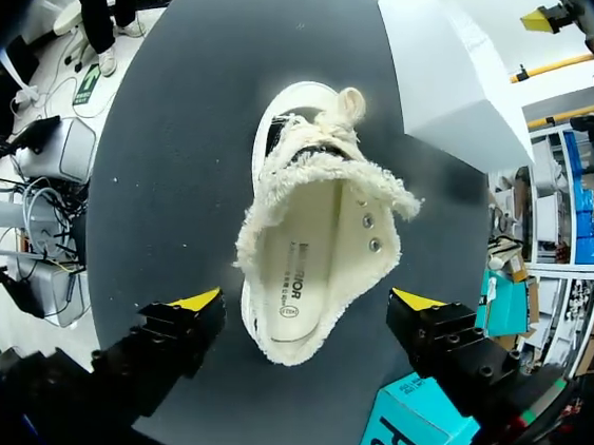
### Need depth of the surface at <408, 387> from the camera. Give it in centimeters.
24.3cm

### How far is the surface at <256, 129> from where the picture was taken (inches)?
8.2in

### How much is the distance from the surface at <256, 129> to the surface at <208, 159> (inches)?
2.3in

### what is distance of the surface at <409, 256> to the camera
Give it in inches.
10.7in

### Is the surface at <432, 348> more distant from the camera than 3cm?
yes

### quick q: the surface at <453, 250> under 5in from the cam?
no

